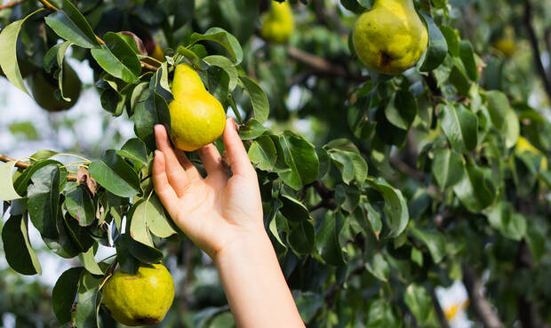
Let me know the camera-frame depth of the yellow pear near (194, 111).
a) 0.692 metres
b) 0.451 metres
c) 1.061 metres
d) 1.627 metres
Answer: c) 1.061 metres
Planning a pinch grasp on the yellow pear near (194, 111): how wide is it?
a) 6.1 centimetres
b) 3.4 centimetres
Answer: a) 6.1 centimetres
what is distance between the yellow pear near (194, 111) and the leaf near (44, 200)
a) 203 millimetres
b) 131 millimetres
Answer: a) 203 millimetres
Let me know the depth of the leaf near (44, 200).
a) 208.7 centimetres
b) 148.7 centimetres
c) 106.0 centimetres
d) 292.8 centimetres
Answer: c) 106.0 centimetres
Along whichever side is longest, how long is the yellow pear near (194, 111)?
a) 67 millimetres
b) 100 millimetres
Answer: b) 100 millimetres
